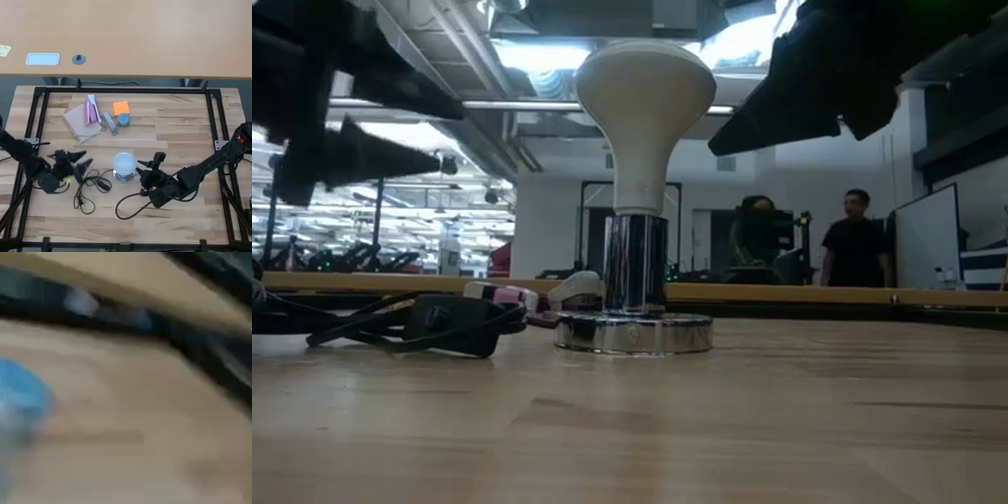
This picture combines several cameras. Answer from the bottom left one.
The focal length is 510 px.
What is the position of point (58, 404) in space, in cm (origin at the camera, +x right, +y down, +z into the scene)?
(-5.5, 2.2, 42.4)

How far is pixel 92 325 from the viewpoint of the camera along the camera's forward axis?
62.9 centimetres

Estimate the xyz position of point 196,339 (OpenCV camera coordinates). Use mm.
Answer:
(107, -57, 787)

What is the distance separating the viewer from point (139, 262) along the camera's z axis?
0.846m

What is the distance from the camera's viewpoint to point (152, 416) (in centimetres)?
49.2

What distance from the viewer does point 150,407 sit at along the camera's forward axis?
1.668ft

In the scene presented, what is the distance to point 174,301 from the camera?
0.745 meters

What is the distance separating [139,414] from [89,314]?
0.714 feet

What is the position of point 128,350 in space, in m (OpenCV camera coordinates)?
(0.003, -0.031, 0.619)

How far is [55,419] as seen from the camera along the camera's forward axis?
401mm

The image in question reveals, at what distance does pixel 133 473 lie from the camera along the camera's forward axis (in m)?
0.386

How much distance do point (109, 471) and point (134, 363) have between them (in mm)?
236

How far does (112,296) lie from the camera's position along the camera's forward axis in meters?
0.679

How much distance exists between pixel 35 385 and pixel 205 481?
0.550ft

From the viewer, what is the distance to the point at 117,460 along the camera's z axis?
392 millimetres
